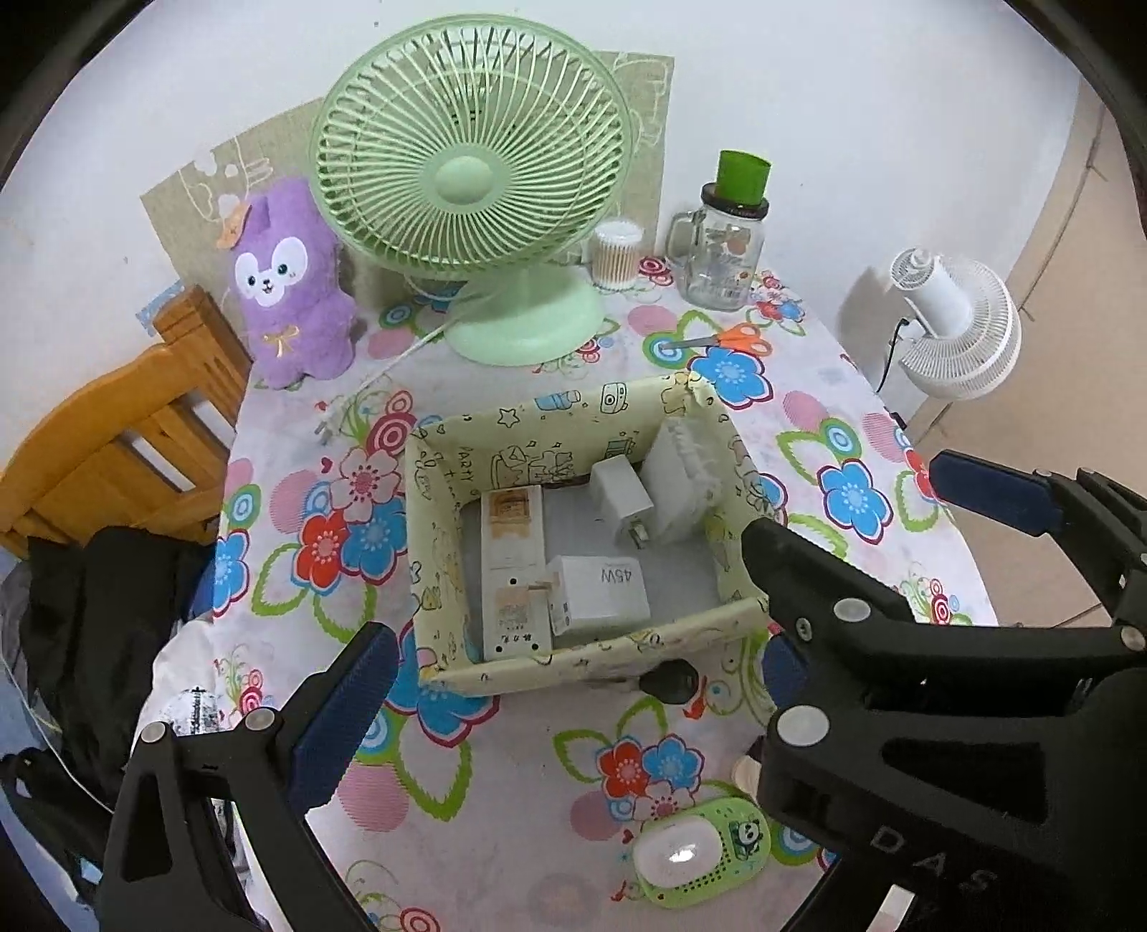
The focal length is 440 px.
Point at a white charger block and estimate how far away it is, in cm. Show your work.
Location: (599, 600)
Opposite edges: (549, 601), (645, 593)
Span in pixels = √((645 - 549)² + (601 - 593)²) = 96 px
True span ≈ 6.0 cm
Depth = focal length · true span / span in pixels = 440 · 6.0 / 96 = 27.5 cm
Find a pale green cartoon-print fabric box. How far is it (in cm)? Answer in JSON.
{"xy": [551, 438], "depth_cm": 28.3}
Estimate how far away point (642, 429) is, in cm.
29.7
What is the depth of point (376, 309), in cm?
47.2
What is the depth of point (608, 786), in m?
0.24
